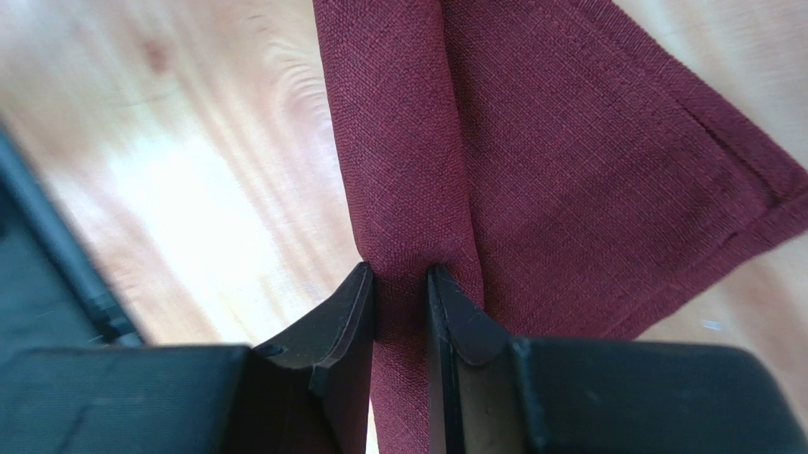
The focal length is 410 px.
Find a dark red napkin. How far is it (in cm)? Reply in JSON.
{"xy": [557, 169], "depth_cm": 13.8}
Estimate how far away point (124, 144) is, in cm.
20.5
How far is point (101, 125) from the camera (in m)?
0.21
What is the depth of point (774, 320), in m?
0.13
